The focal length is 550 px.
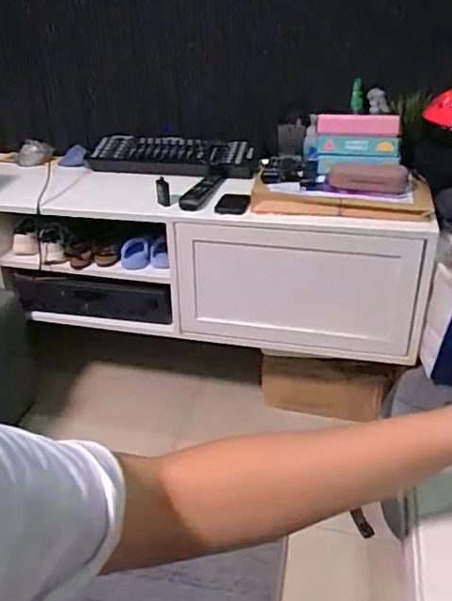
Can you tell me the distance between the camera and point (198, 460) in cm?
42.2

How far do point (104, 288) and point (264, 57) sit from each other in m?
0.74

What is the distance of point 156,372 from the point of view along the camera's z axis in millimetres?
1771

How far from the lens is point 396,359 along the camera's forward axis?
1.32 meters

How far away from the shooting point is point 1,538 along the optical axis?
0.897 feet

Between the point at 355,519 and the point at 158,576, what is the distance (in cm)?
46.1

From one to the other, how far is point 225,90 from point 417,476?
4.356ft

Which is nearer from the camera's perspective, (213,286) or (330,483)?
(330,483)

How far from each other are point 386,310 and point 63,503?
1.04 meters

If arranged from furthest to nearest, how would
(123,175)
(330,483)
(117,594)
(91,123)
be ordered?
(91,123)
(123,175)
(117,594)
(330,483)

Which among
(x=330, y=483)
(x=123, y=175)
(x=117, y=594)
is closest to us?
(x=330, y=483)

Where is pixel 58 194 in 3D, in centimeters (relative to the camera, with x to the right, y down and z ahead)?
(-42.1, -26.6, 136.0)

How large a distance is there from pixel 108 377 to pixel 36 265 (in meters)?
0.51

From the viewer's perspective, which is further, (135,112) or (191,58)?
(135,112)

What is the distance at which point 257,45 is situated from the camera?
1.39 meters

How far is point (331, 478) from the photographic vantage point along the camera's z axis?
422mm

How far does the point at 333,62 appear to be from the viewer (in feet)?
4.56

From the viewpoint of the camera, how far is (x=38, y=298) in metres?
1.47

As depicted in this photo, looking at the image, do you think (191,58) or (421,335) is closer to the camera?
(421,335)

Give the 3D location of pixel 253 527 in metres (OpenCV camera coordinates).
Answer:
(0.020, 0.167, 0.422)

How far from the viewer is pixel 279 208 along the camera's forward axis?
4.005ft

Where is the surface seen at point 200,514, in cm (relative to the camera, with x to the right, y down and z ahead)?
(-1.9, 15.7, 42.0)

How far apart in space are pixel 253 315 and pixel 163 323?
242 mm
